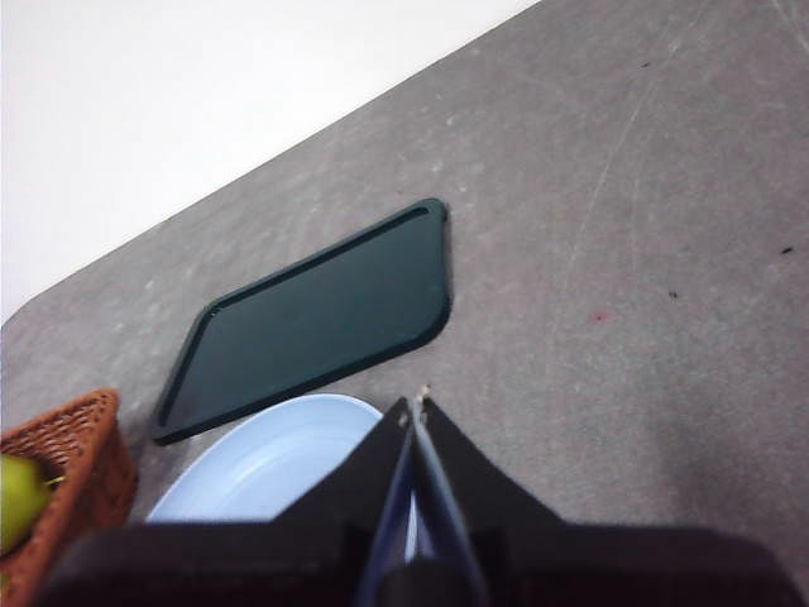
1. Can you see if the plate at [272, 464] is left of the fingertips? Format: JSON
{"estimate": true}
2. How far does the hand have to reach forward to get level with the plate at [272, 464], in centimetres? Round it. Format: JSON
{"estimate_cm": 19}
